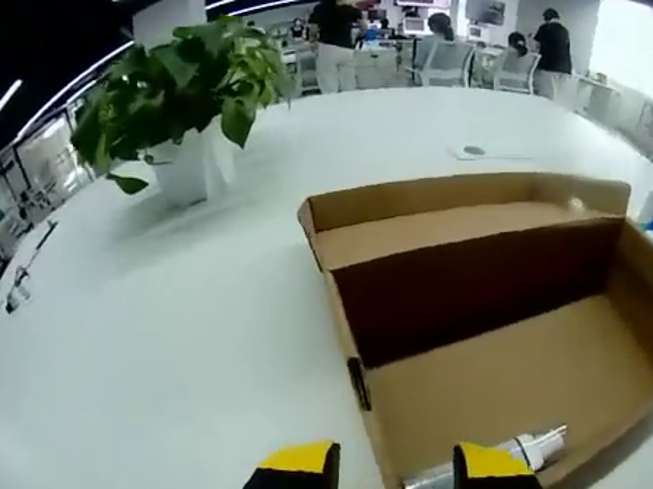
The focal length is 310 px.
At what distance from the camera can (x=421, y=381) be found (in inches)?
8.08

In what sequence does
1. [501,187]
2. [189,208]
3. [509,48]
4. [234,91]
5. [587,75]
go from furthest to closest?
1. [587,75]
2. [509,48]
3. [189,208]
4. [234,91]
5. [501,187]

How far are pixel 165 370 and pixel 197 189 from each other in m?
0.310

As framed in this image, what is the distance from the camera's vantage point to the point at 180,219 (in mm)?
464

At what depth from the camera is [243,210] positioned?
43.8cm

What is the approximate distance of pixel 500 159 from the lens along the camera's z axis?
467 millimetres

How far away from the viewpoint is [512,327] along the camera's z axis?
0.223 metres

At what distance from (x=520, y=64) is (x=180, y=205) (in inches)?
122.69

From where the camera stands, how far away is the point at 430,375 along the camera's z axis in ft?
0.679

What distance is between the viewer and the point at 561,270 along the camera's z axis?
0.726 ft

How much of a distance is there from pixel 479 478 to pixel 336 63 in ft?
9.220

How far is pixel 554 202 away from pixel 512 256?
0.180 metres

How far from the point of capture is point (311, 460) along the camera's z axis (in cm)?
8.2

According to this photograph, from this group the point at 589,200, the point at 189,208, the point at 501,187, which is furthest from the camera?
the point at 189,208

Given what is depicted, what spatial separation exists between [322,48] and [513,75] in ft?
5.857

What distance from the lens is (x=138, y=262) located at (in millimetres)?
406

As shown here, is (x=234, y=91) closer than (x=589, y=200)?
No

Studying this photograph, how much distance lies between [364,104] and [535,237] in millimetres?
702

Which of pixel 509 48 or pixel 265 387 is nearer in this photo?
pixel 265 387

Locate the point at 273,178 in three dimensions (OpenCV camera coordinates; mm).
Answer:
(-89, -109, 498)

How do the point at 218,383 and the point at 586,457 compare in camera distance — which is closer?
the point at 586,457

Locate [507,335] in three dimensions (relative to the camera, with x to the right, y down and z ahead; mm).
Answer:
(151, 73, 218)

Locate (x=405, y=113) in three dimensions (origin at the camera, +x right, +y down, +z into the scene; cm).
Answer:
(17.2, -32.7, 68.9)
